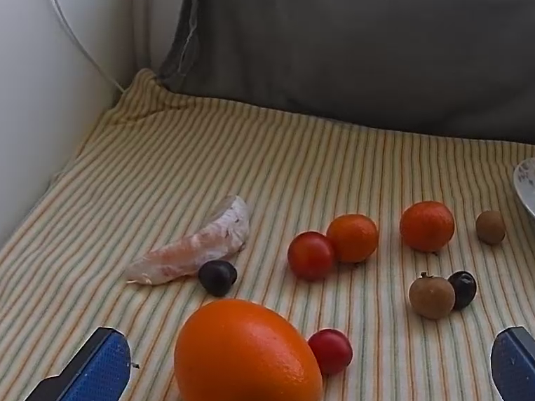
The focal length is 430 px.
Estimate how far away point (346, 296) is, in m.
0.272
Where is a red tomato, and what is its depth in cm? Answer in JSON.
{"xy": [310, 250], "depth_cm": 27.5}
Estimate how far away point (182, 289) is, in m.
0.261
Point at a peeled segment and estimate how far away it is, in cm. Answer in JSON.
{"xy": [220, 238], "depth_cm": 28.1}
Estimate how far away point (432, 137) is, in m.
0.444
